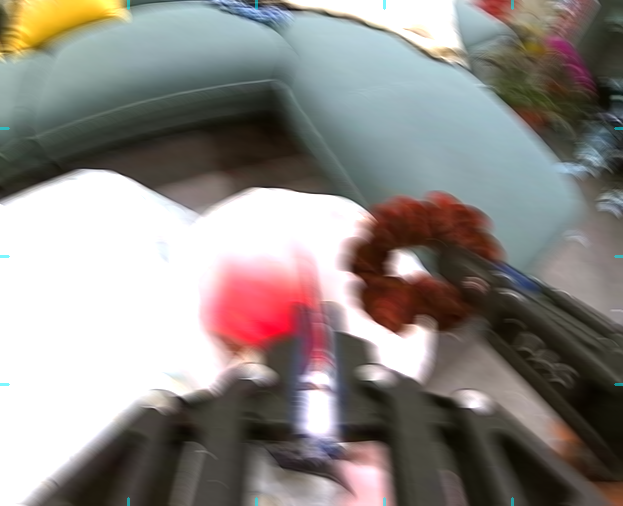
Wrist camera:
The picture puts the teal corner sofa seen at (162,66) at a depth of 57.3 centimeters.
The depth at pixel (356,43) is 75.2 centimeters.
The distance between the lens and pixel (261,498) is 20.9 centimeters.
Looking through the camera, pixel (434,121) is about 62.8 centimeters away.
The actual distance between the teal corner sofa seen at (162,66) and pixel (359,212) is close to 58.7 centimeters.
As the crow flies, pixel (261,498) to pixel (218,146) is 100.5 centimeters.
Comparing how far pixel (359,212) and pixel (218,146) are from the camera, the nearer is pixel (359,212).
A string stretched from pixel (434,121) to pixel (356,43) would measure 35.9 centimeters.
